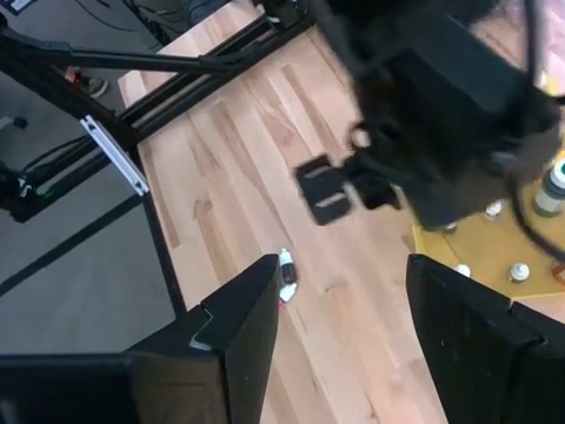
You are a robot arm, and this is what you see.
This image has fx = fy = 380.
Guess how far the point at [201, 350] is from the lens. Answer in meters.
0.059 meters
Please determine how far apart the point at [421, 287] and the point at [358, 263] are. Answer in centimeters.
40.5 centimeters
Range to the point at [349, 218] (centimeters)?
52.2 centimeters
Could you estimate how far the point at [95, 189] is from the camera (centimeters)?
201.2 centimeters
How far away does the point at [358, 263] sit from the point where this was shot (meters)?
0.496 meters
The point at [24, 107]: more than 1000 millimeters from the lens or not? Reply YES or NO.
YES
